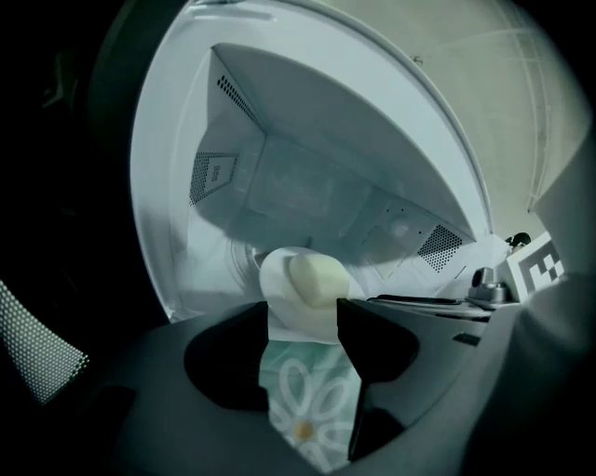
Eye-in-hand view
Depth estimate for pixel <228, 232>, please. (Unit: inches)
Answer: approx. 8.3 in
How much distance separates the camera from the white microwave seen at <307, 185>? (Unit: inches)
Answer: approx. 12.3 in
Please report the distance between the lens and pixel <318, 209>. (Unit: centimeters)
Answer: approx. 34.8 cm
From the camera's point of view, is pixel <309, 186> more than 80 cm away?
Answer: no
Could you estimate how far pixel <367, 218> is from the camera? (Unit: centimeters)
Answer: approx. 31.6 cm
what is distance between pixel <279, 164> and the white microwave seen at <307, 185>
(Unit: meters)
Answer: approx. 0.079 m
